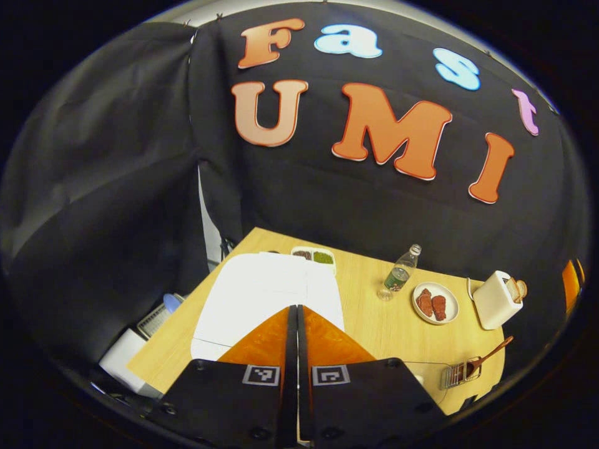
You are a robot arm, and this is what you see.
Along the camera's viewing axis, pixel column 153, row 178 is 631 millimetres out.
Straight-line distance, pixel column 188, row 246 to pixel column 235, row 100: 906 millimetres.
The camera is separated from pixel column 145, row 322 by 745 millimetres.
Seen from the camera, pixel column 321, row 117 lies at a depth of 574 millimetres.
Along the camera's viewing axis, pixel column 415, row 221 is 632 millimetres out.
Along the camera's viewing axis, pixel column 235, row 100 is 650 millimetres out.
